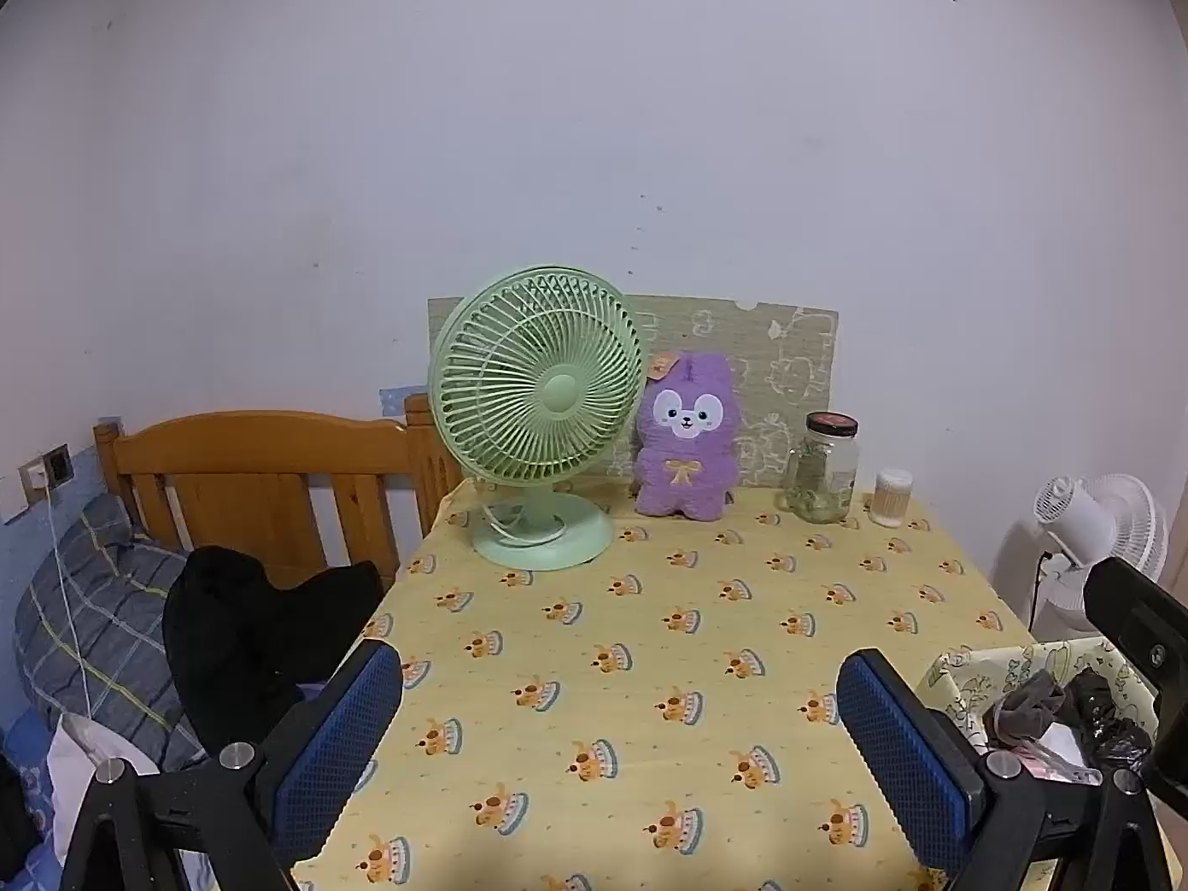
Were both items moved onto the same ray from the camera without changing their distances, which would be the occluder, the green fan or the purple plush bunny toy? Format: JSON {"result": "the green fan"}
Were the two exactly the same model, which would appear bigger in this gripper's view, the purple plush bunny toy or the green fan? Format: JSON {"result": "the green fan"}
